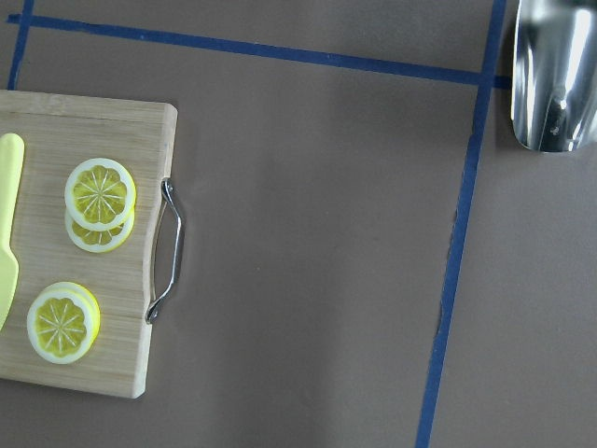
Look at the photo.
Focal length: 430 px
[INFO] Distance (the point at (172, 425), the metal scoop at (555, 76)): 40.5 cm
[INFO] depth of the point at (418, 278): 34.2 cm
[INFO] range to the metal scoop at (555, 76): 31.7 cm
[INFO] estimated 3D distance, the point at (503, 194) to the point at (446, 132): 6.6 cm
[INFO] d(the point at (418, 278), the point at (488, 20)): 21.4 cm
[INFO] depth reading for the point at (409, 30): 35.0 cm
